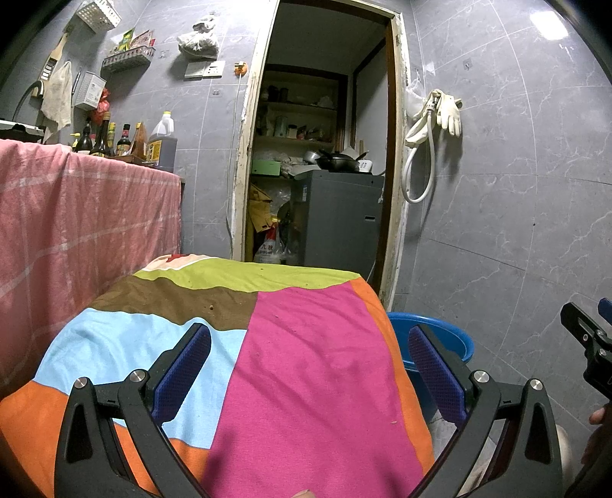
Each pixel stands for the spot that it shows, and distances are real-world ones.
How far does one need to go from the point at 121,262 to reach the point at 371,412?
20.57 inches

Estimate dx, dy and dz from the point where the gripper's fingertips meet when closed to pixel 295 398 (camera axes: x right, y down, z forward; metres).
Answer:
(-0.010, 0.084, 0.044)

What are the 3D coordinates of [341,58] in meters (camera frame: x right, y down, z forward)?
(0.320, -1.870, 1.592)

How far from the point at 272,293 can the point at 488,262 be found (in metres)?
0.723

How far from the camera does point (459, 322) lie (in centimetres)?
74.6

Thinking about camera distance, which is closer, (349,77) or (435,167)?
(435,167)

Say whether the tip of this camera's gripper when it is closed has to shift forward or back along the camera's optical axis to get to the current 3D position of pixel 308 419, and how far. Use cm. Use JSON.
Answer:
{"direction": "forward", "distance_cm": 2.0}

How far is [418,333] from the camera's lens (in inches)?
4.00

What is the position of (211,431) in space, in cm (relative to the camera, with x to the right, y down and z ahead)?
(-6.6, 12.0, 12.0)

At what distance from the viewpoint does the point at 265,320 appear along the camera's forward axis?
0.294 meters

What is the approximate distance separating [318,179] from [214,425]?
1.263m

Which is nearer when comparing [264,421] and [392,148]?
[264,421]

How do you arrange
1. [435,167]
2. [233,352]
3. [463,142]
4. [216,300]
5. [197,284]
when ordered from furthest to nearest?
[435,167] > [463,142] > [197,284] > [216,300] > [233,352]

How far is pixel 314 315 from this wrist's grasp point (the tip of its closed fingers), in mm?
198

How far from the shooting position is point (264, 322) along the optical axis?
11.37 inches

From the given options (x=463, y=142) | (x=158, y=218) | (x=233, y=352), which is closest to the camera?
(x=233, y=352)

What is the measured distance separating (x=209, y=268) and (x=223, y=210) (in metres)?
0.465

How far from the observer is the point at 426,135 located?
797mm

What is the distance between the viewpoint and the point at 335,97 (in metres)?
1.974

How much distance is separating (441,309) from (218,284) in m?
0.873

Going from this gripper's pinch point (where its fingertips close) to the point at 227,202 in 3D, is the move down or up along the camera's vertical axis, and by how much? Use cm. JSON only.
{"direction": "up", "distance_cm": 25.1}

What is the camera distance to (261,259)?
181.7 centimetres

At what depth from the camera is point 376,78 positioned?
140.6 cm

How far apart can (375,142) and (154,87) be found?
4.824ft

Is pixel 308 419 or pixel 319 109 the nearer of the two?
pixel 308 419

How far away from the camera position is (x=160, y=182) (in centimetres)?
54.7

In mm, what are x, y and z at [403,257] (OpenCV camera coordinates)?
(460, -4, 1061)
